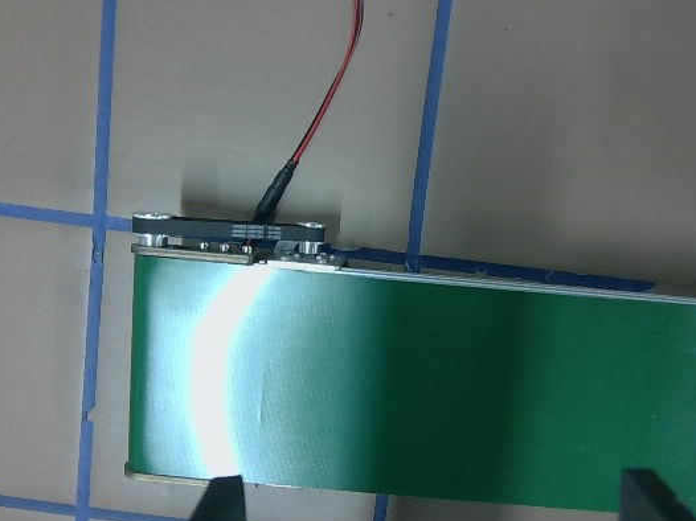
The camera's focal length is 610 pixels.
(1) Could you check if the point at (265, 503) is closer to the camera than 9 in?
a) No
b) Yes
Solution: a)
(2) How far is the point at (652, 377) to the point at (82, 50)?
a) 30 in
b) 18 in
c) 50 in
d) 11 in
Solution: b)
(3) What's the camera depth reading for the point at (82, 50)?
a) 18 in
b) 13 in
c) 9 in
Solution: a)
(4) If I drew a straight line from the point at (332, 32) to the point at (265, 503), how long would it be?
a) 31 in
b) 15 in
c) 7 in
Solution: b)
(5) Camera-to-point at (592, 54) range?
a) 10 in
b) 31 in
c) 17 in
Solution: c)
